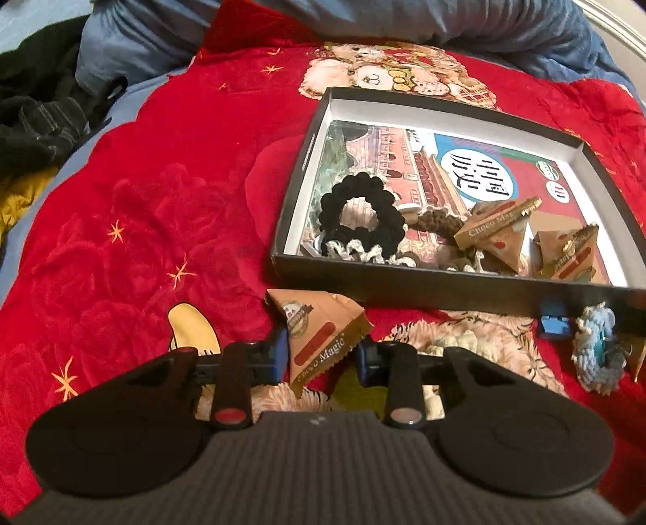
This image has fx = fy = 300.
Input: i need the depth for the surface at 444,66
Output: It's 42.0 centimeters away.
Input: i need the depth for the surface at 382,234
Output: It's 16.2 centimeters away.
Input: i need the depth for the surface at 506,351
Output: It's 14.7 centimeters away.
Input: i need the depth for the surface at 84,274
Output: It's 17.4 centimeters away.
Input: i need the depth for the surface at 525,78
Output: It's 43.6 centimeters away.
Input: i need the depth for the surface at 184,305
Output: It's 17.2 centimeters away.
